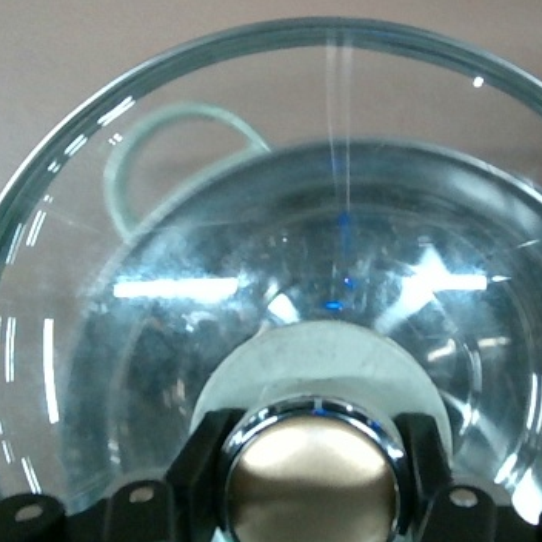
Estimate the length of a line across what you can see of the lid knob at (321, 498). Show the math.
Physical span ≈ 3.7 cm
Endpoints: (227, 498), (396, 498)
Apparent span = 396 - 227 = 169 px
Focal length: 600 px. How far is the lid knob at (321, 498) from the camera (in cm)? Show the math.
Depth = focal length · physical span / apparent span = 600 · 3.7 / 169 = 13.1 cm
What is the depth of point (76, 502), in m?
0.20
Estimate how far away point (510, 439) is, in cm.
19.8
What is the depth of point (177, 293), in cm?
19.3
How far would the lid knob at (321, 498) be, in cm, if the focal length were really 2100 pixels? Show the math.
Depth = focal length · physical span / apparent span = 2100 · 3.7 / 169 = 46.0 cm
